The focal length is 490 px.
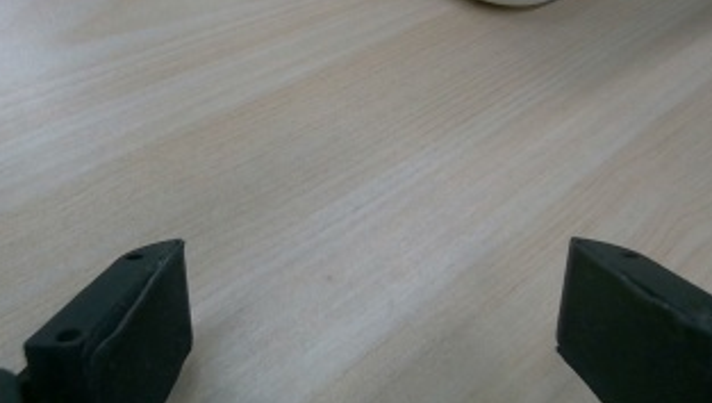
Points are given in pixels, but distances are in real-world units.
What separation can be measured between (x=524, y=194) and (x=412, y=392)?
68 mm

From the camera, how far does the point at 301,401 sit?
101mm

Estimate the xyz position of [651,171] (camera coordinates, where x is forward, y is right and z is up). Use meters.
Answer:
(0.158, 0.092, 0.009)

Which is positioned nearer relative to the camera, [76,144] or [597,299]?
[597,299]

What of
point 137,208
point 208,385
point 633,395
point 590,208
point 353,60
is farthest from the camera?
point 353,60

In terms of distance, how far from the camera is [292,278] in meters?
0.118

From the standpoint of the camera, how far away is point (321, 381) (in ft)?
0.343

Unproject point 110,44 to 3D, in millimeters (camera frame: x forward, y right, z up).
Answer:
(157, -79, 50)

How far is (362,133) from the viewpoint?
0.149m

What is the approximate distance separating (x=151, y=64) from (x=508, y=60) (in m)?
0.122

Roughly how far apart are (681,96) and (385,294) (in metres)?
0.140

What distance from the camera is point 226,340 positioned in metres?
0.106

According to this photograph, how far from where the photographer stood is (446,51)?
0.179m

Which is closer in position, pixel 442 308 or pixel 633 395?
pixel 633 395

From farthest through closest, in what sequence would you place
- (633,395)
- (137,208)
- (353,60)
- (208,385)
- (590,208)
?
(353,60)
(590,208)
(137,208)
(208,385)
(633,395)

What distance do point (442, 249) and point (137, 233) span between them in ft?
0.253

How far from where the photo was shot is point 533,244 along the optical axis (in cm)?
13.5

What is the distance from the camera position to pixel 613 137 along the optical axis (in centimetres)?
16.4

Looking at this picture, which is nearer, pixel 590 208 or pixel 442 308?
pixel 442 308

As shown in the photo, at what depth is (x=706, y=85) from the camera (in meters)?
0.189

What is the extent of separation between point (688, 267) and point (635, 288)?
0.078m

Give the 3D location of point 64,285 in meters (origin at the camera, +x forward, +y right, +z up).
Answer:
(0.108, -0.067, -0.019)

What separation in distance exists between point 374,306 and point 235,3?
0.404 feet
